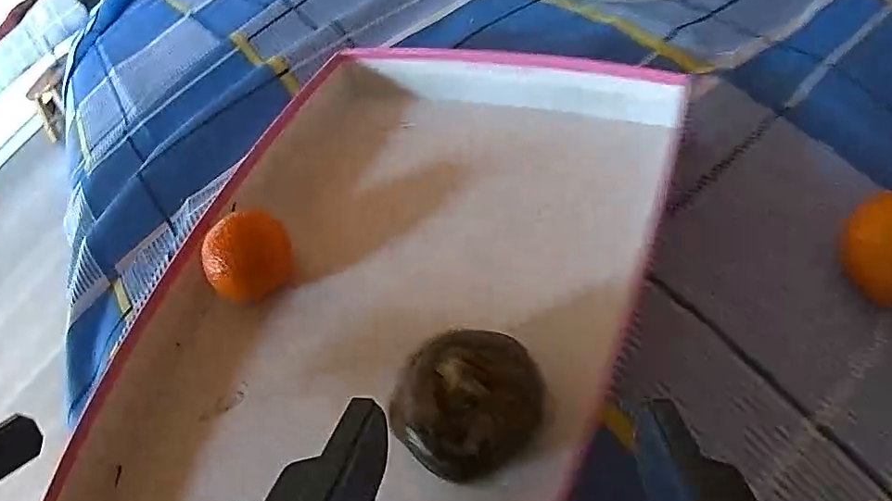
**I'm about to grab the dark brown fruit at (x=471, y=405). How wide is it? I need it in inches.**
1.9 in.

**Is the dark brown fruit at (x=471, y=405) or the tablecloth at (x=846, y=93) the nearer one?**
The dark brown fruit.

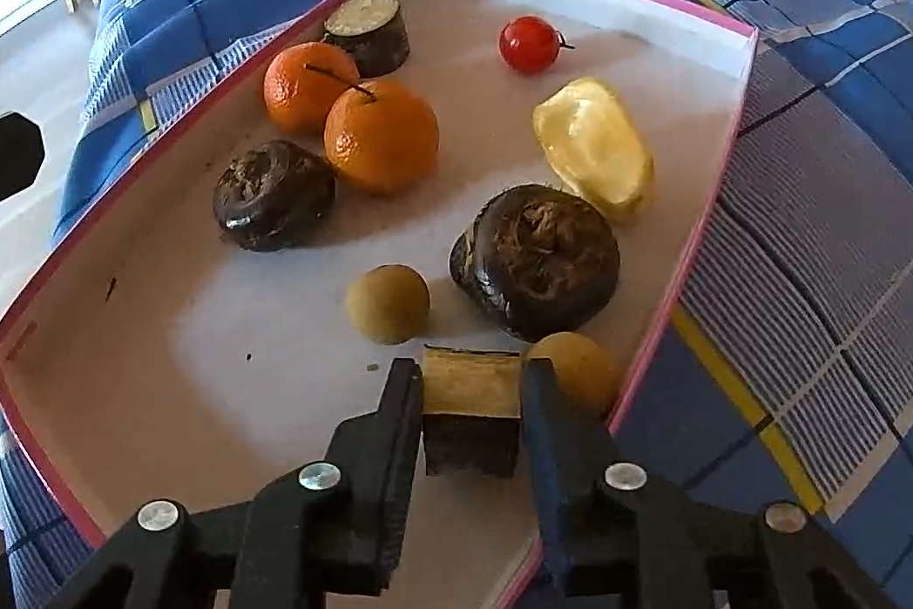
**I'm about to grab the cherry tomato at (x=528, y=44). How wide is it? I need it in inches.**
1.1 in.

